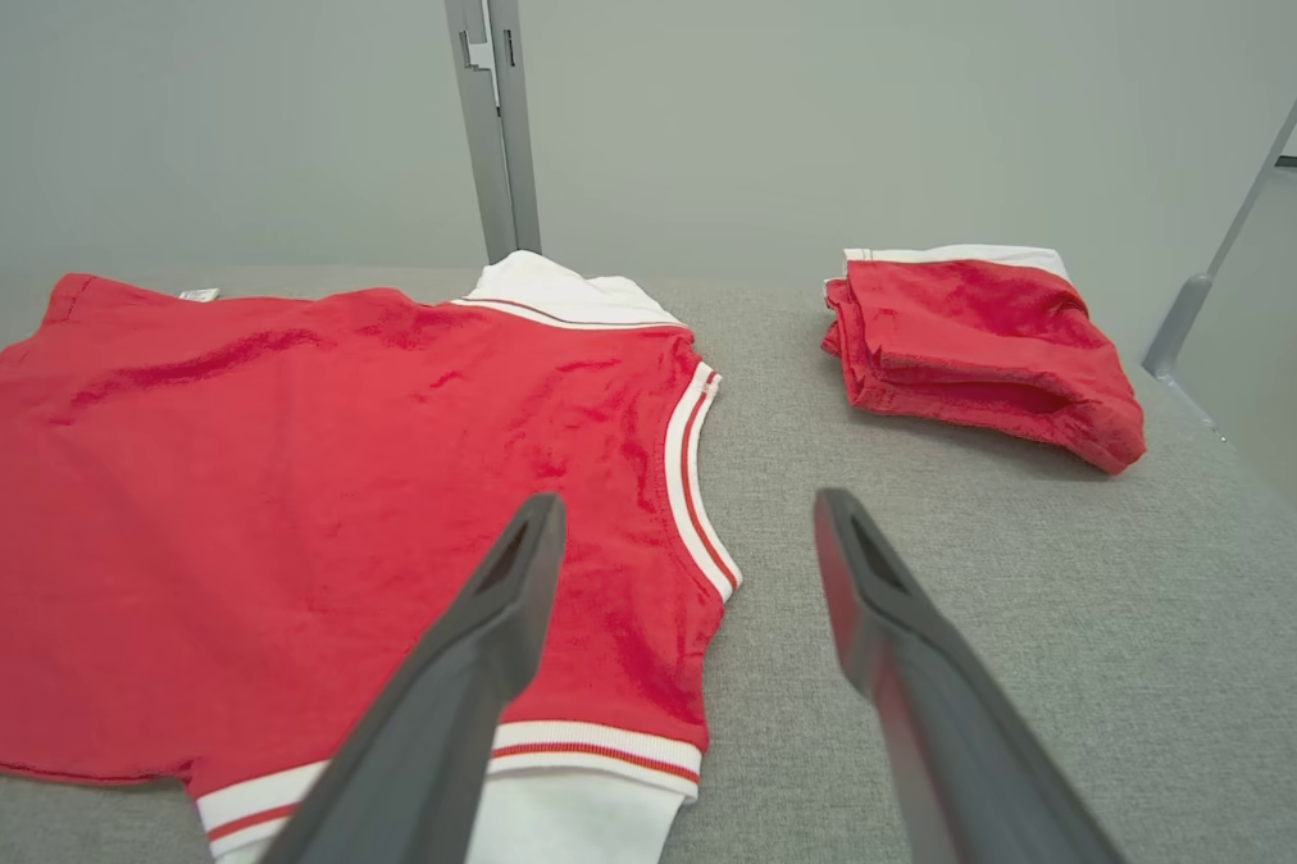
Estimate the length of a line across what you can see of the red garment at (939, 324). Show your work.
Actual span ≈ 16.3 cm
Edge pixels: (826, 295), (1123, 373)
Apparent span = √((1123 − 826)² + (373 − 295)²) = 307 px
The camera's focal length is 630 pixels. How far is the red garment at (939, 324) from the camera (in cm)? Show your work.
Depth = focal length × actual span ÷ apparent span = 630 × 16.3 ÷ 307 = 33.4 cm
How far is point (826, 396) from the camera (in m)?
0.354
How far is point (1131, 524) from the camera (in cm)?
28.8
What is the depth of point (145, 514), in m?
0.277
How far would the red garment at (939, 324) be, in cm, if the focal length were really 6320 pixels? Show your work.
Depth = focal length × actual span ÷ apparent span = 6320 × 16.3 ÷ 307 = 335.6 cm
